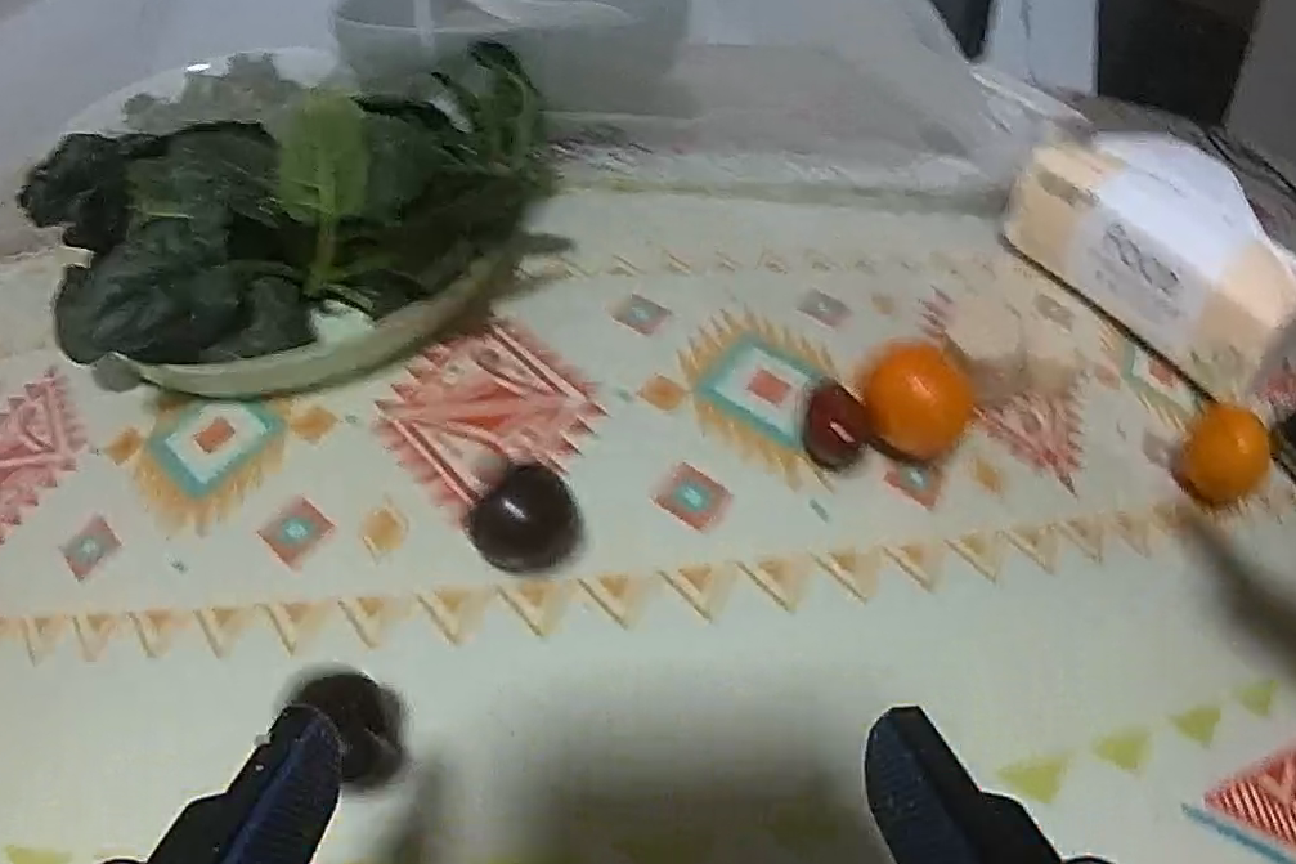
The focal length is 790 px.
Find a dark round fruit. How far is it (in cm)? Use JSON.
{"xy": [529, 520], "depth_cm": 19.5}
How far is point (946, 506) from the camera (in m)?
0.23
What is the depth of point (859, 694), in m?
0.18
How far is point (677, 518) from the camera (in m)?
0.22
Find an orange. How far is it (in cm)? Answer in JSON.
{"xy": [915, 393], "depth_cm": 21.7}
